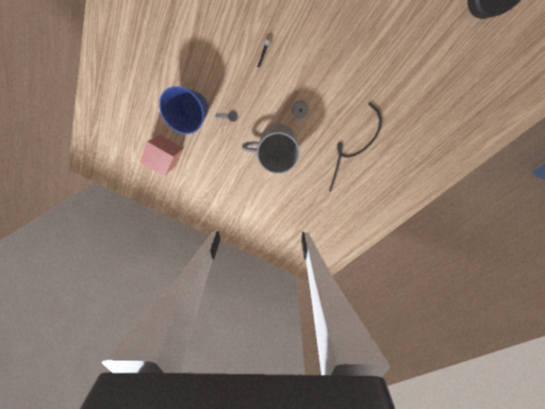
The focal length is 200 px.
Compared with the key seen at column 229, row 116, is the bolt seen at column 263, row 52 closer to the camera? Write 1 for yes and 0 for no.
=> 1
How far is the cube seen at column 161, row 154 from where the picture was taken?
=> 45.2 cm
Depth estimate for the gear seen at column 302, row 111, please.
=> 43.0 cm
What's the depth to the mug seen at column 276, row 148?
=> 49.4 cm
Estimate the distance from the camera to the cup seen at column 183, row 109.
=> 44.9 cm
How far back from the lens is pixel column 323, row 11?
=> 35.9 cm
